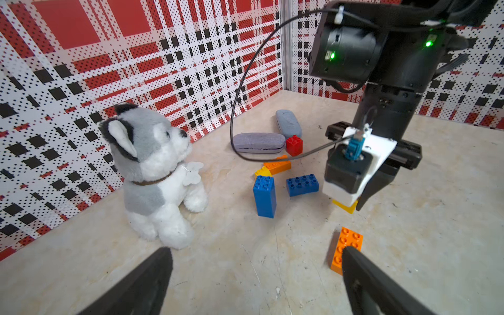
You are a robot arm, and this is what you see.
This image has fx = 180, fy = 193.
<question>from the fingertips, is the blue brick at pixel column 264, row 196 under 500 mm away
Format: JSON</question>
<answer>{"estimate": true}</answer>
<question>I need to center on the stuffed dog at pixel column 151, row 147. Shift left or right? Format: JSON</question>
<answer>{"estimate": "left"}</answer>
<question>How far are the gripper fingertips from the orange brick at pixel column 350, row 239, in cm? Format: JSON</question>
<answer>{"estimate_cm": 25.3}</answer>
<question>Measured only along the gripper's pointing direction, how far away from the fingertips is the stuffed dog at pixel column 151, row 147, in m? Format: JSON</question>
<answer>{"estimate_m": 0.171}</answer>
